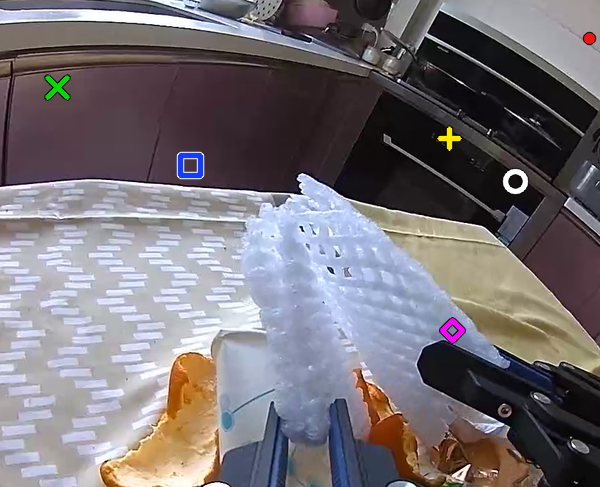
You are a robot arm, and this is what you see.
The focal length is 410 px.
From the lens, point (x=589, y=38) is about 1465 mm away.
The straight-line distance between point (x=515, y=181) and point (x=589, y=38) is 958 mm.
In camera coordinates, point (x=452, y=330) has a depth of 133 mm.
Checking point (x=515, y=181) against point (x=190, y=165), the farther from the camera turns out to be point (x=515, y=181).
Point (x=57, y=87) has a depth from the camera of 500 mm.
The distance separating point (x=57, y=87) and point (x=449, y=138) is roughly 1401 mm.
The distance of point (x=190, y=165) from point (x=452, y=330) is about 872 mm.
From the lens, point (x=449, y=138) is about 1531 mm away.
